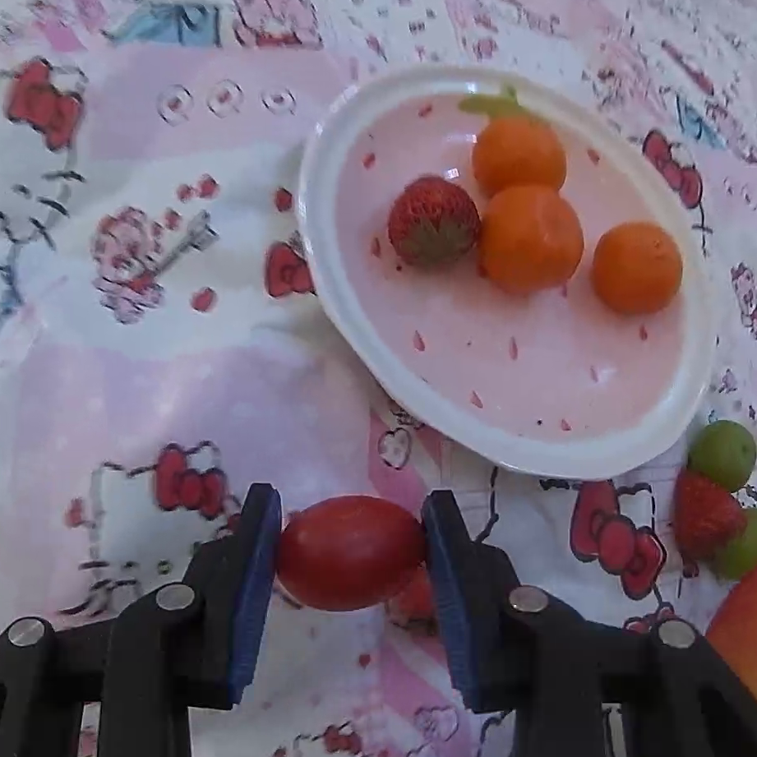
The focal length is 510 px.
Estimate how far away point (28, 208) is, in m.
0.167
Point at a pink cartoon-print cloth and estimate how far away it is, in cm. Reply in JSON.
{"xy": [28, 331], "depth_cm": 14.8}
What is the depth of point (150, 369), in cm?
15.0
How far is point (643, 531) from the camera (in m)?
0.172
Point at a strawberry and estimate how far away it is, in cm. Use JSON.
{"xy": [435, 223], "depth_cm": 17.4}
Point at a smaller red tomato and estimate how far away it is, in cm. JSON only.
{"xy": [348, 553], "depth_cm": 10.5}
